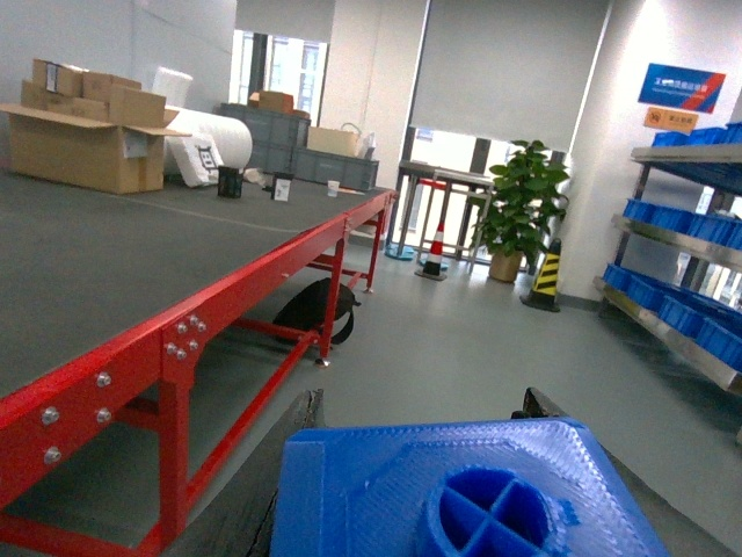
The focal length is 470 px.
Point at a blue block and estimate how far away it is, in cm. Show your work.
Position in the image: (529, 487)
Edges: (279, 487), (625, 487)
Size in the image = 625 - 279 = 346 px
True size: about 4.7 cm
Depth = focal length * true size / size in the image = 470 * 4.7 / 346 = 6.4 cm
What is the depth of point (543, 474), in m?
0.065
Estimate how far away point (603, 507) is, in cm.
6.1
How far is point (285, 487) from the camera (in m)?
0.063
